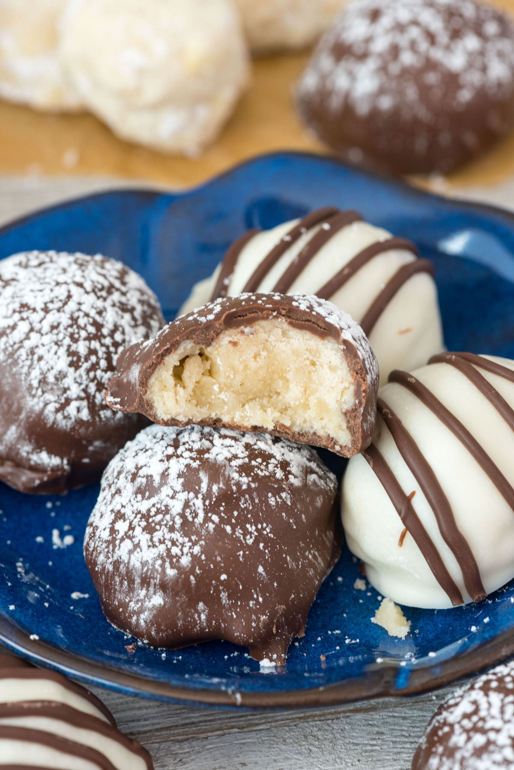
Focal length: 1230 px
[request] Give an estimate of the overall length of the bitten chocolate covered cookie near (258,370). Reply in plain English.
[reply] I'd put the bitten chocolate covered cookie near (258,370) at 0.037 meters.
